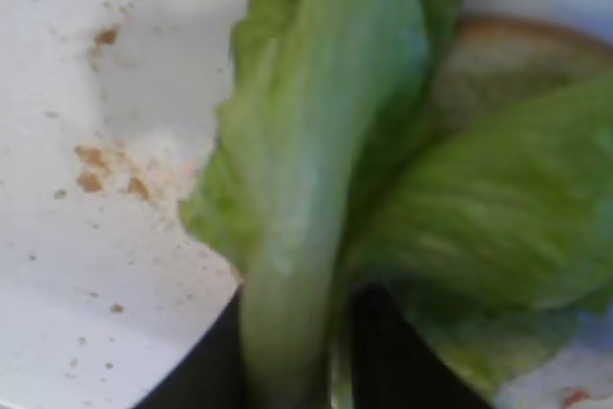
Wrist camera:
The left/right gap between the gripper fingers and the light green crinkled lettuce leaf located at (580, 187) measures 1.5 in to the right.
In the wrist view, the vertical jog that puts the tool tip in line with the light green crinkled lettuce leaf located at (580, 187) is 1.5 in up.
